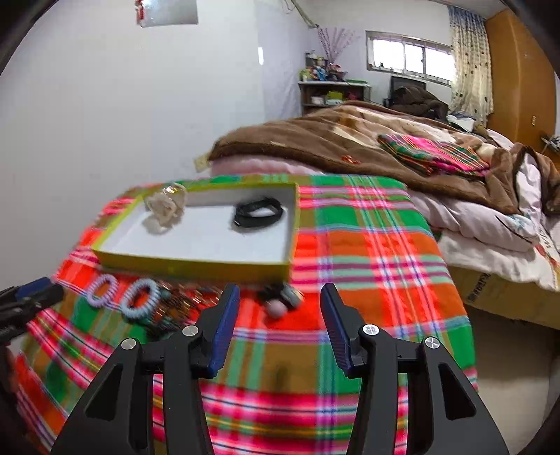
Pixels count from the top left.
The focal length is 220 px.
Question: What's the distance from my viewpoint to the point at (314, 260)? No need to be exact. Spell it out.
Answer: Two hundred twenty-one millimetres.

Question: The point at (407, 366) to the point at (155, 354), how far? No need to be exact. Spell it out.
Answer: Ninety-seven millimetres.

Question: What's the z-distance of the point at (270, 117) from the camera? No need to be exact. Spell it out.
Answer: One thousand six hundred fifty-eight millimetres.

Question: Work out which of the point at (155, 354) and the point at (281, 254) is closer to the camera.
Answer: The point at (155, 354).

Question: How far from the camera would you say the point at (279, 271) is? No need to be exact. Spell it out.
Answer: One hundred eighty-five millimetres.

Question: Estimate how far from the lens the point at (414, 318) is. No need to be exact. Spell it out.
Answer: One hundred fifty-two millimetres.

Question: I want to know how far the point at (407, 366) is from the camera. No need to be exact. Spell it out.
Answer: Sixty-one millimetres.

